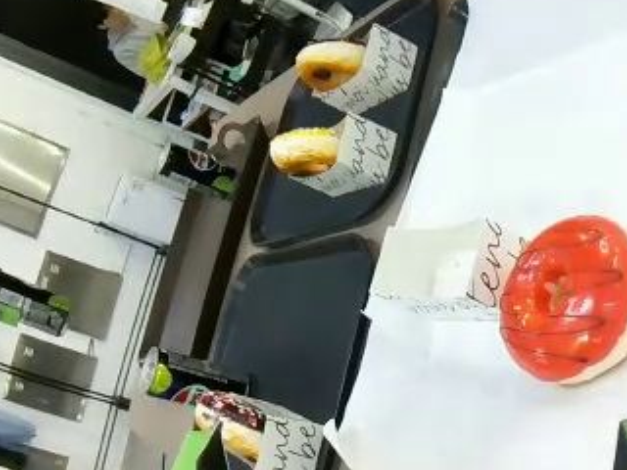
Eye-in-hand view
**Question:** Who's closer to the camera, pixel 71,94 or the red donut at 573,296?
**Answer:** red donut at 573,296

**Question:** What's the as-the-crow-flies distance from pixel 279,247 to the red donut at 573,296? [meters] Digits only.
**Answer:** 0.507

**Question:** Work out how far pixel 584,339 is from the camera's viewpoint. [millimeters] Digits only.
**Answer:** 336

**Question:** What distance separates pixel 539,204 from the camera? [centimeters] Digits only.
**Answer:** 42.5

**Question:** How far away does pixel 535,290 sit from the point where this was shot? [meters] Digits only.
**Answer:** 0.368

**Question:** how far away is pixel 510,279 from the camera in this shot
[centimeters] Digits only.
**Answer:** 38.7

